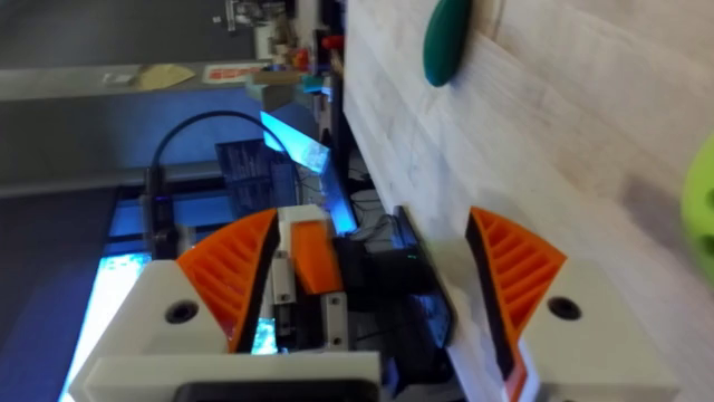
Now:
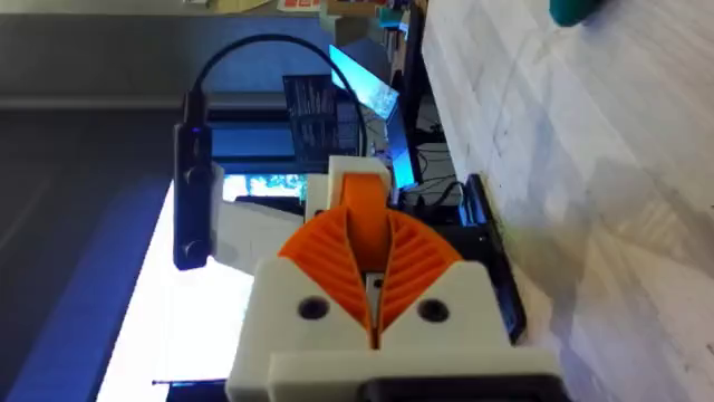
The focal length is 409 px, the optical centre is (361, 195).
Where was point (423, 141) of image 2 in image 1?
[357, 189]
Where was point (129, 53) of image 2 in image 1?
[47, 137]
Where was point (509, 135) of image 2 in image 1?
[418, 170]
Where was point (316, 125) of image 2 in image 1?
[252, 188]
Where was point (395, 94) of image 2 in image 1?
[325, 149]
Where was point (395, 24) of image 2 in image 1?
[318, 88]
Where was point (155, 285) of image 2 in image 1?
hidden
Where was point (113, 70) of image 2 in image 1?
[28, 157]
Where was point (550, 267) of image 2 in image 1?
[461, 265]
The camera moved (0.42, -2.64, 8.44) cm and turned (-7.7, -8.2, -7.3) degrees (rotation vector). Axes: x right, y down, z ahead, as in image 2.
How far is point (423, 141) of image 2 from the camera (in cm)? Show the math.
Same point in image 1: (357, 189)
Lens distortion: small
Without the rotation = (357, 189) rotated by (7.7, 8.2, 7.3) degrees = (420, 137)
Shift in y = 137 - 141 = -4 px, too small to triangulate
Depth by eye: about 113.5 cm
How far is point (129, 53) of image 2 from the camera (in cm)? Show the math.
Same point in image 1: (47, 137)
Lens distortion: small
Without the rotation = (47, 137) rotated by (7.7, 8.2, 7.3) degrees = (135, 53)
Shift in x = 135 - 129 = 6 px, too small to triangulate
Depth by eye: about 378.7 cm
